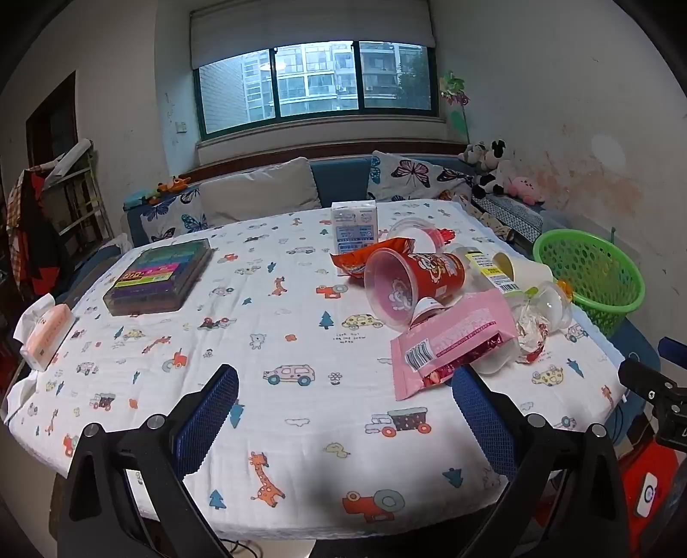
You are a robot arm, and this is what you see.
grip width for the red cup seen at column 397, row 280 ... 7.6 centimetres
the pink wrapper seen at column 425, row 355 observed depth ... 22.2 centimetres
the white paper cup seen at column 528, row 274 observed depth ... 28.4 centimetres
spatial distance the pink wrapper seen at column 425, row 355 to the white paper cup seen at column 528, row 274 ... 19.8 centimetres
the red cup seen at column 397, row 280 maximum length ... 11.3 centimetres
